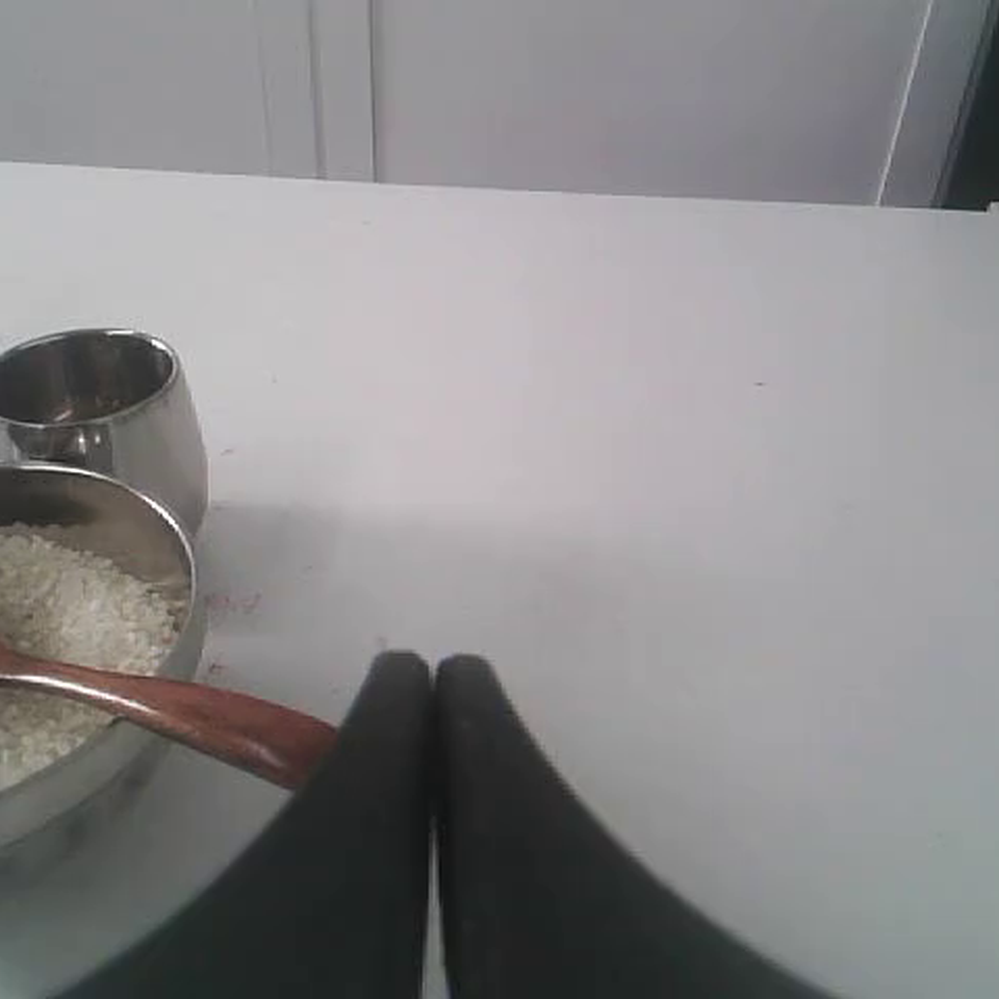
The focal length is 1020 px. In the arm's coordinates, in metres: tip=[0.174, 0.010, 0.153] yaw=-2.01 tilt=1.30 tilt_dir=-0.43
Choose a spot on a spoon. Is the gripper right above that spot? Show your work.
Spoon: pixel (75, 685)
Going straight down, the gripper lands: below the picture
Error right in the picture: about -0.082 m
Error up in the picture: about 0.083 m
Picture right, in the arm's axes = (cos(yaw), sin(yaw)) = (cos(-2.01), sin(-2.01)) = (-0.425, -0.905)
Picture up, in the arm's axes = (-sin(yaw), cos(yaw)) = (0.905, -0.425)
Move = error right * picture right + error up * picture up = -0.082 * (-0.425, -0.905) + 0.083 * (0.905, -0.425) = (0.110, 0.039) m
New position = tip + move = (0.174, 0.010) + (0.110, 0.039) = (0.284, 0.049) m
Distance to move = sqrt(0.110^2 + 0.039^2) = 0.117 m
Lined up (within 0.02 m)? 0.117 >= 0.02, so no
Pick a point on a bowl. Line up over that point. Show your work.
Bowl: pixel (75, 483)
Going straight down, the gripper lands: below the picture
Error right in the picture: about -0.112 m
Error up in the picture: about 0.182 m
Picture right, in the arm's axes = (cos(yaw), sin(yaw)) = (cos(-2.01), sin(-2.01)) = (-0.425, -0.905)
Picture up, in the arm's axes = (-sin(yaw), cos(yaw)) = (0.905, -0.425)
Move = error right * picture right + error up * picture up = -0.112 * (-0.425, -0.905) + 0.182 * (0.905, -0.425) = (0.212, 0.024) m
New position = tip + move = (0.174, 0.010) + (0.212, 0.024) = (0.386, 0.034) m
Distance to move = sqrt(0.212^2 + 0.024^2) = 0.213 m
Already lined up (within 0.02 m)? 0.213 >= 0.02, so no
